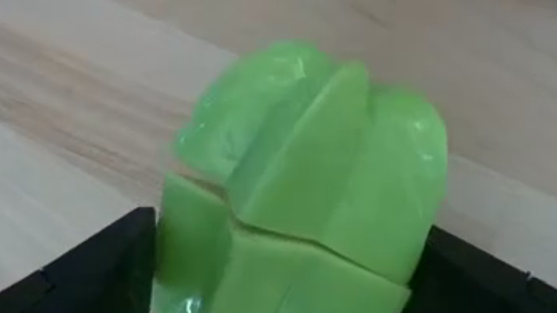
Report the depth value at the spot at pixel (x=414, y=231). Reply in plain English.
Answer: Roughly 3.6 in.
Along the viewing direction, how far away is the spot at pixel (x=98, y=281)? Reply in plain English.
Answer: 2.8 in from the camera.
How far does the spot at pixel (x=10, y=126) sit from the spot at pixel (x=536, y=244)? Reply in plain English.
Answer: It comes to 5.7 in.
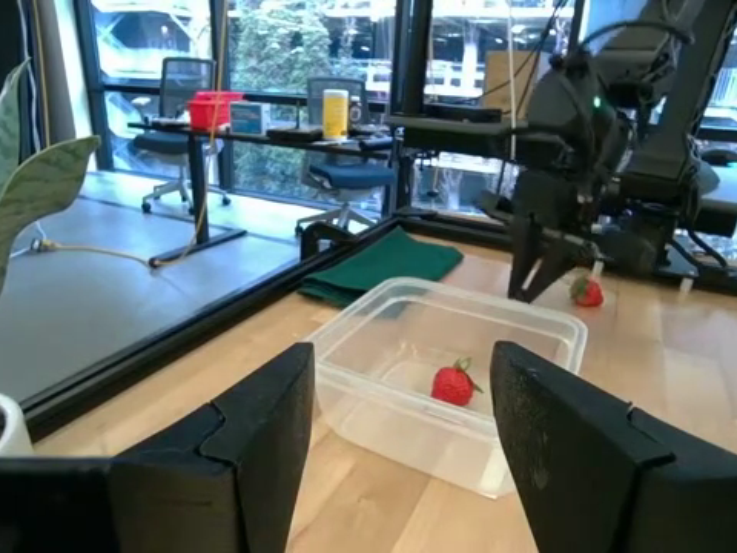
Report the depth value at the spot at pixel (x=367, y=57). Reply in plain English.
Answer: Roughly 123.4 in.
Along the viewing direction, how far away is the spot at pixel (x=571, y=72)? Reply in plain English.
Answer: 17.9 in from the camera.
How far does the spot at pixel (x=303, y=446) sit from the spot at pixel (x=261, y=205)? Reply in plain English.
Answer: It comes to 140.8 in.
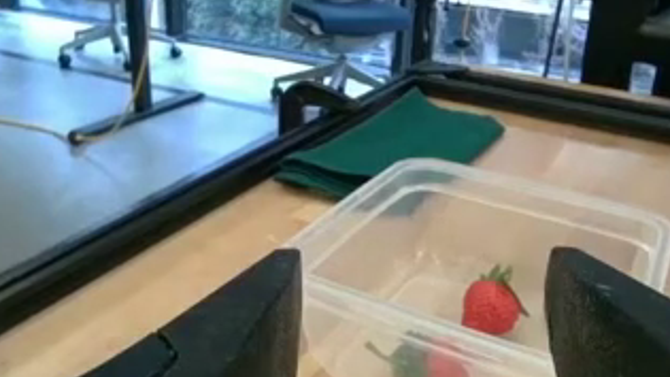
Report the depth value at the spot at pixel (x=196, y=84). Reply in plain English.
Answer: Roughly 129.1 in.
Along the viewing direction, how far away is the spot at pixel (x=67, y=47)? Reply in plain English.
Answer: 133.8 in from the camera.
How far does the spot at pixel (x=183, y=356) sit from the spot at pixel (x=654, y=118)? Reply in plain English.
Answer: It comes to 29.9 in.
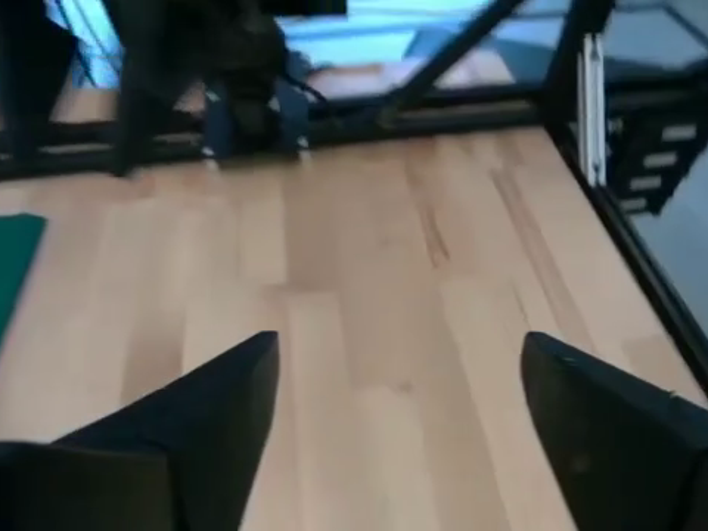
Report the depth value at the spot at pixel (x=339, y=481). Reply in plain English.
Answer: Roughly 14.0 in.
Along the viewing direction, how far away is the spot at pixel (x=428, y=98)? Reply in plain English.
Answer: 25.1 in from the camera.
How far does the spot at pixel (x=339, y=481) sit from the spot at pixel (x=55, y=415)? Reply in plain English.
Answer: It comes to 9.4 in.
